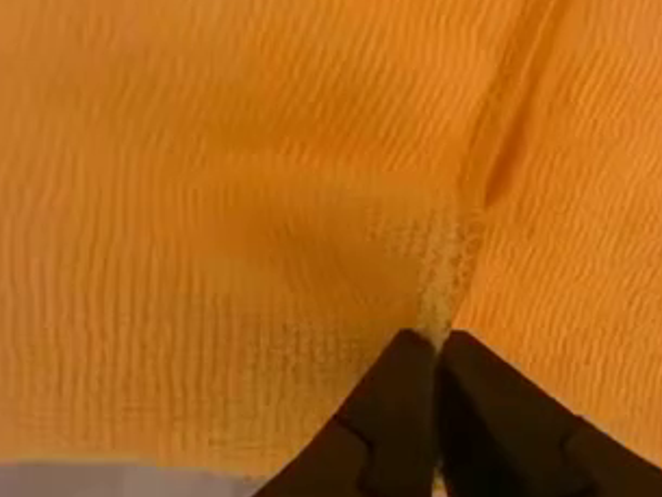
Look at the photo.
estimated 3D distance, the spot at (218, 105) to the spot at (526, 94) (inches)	2.3
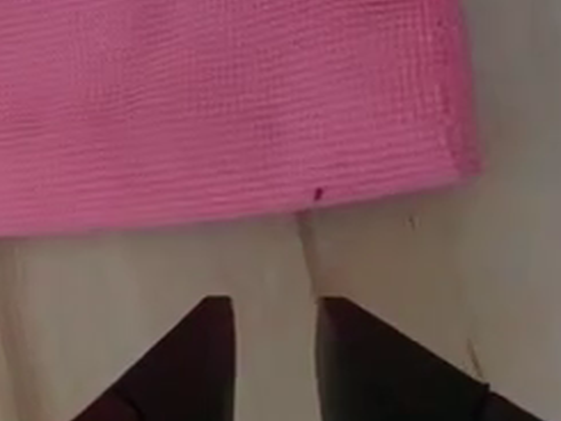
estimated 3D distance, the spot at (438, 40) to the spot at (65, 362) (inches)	4.5
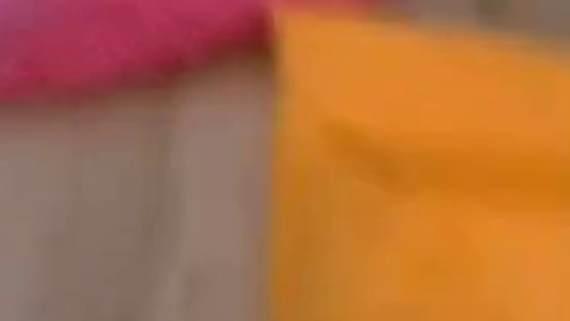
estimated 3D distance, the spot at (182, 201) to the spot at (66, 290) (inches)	1.2
